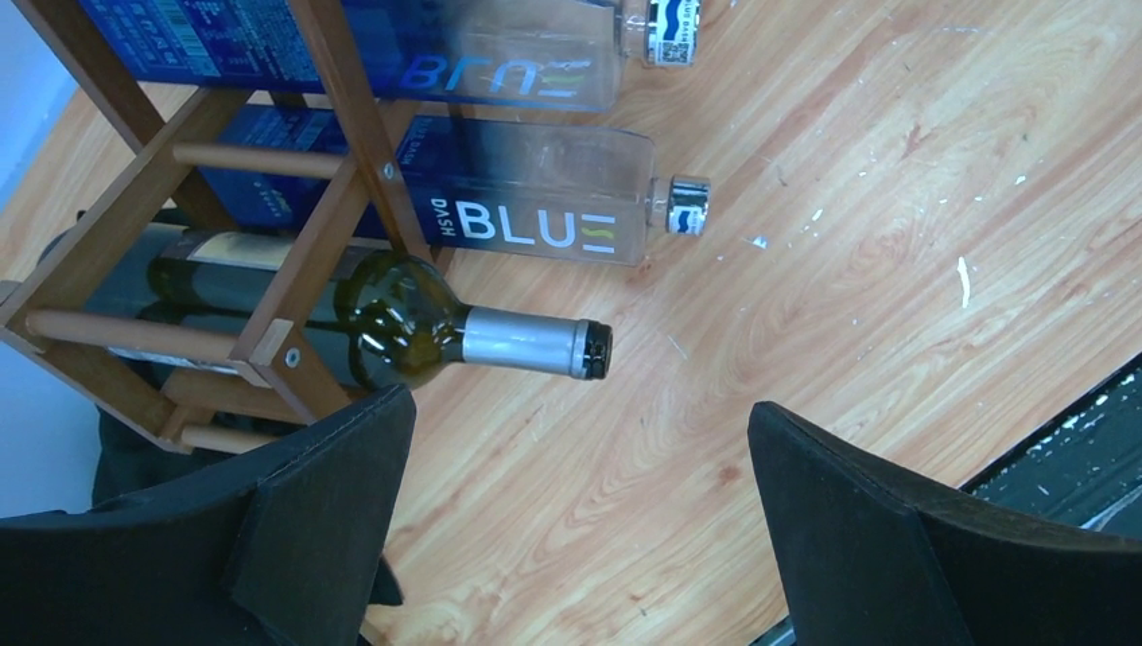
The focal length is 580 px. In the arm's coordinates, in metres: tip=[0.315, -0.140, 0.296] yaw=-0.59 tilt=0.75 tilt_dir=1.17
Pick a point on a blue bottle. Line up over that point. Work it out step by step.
Blue bottle: at (509, 53)
Where the gripper would land: (653, 302)
Gap right in the picture ≈ -0.057 m
Gap up in the picture ≈ 0.127 m
Picture right, in the arm's axes = (cos(yaw), sin(yaw)) = (cos(-0.59), sin(-0.59)) = (0.831, -0.556)
Picture up, in the arm's axes = (-sin(yaw), cos(yaw)) = (0.556, 0.831)
Move = gap right * picture right + gap up * picture up = -0.057 * (0.831, -0.556) + 0.127 * (0.556, 0.831) = (0.023, 0.137) m
Target = tip + move = (0.315, -0.140) + (0.023, 0.137) = (0.338, -0.003) m
Length of the move = sqrt(0.023^2 + 0.137^2) = 0.139 m
Lined up before moving (within 0.02 m)? 0.139 >= 0.02, so no
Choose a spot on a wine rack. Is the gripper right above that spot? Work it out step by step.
Wine rack: at (283, 389)
Where the gripper would land: (653, 302)
Gap right in the picture ≈ -0.126 m
Gap up in the picture ≈ -0.017 m
Picture right, in the arm's axes = (cos(yaw), sin(yaw)) = (cos(-0.59), sin(-0.59)) = (0.831, -0.556)
Picture up, in the arm's axes = (-sin(yaw), cos(yaw)) = (0.556, 0.831)
Move = gap right * picture right + gap up * picture up = -0.126 * (0.831, -0.556) + (-0.017) * (0.556, 0.831) = (-0.114, 0.056) m
Target = tip + move = (0.315, -0.140) + (-0.114, 0.056) = (0.201, -0.084) m
Length of the move = sqrt((-0.114)^2 + 0.056^2) = 0.127 m
Lined up (within 0.02 m)? 0.127 >= 0.02, so no
